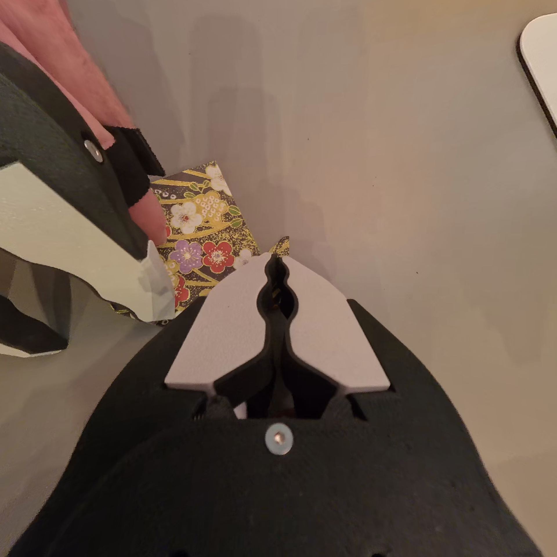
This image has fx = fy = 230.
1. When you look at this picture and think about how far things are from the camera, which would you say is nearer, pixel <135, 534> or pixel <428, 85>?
pixel <135, 534>
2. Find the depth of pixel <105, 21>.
0.167 m
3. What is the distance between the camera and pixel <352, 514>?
0.040 m
